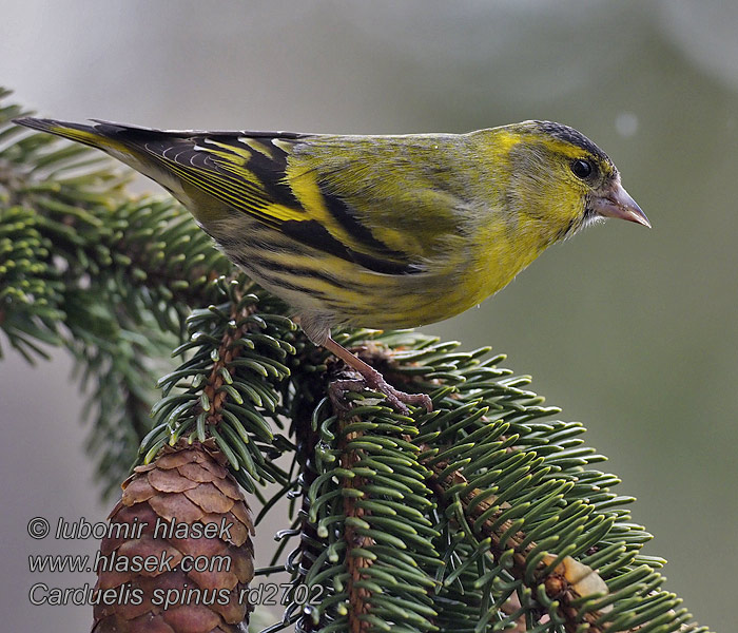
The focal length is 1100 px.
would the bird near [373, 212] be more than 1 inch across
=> yep
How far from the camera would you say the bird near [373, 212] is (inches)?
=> 7.9
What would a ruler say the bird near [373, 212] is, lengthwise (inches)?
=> 4.6
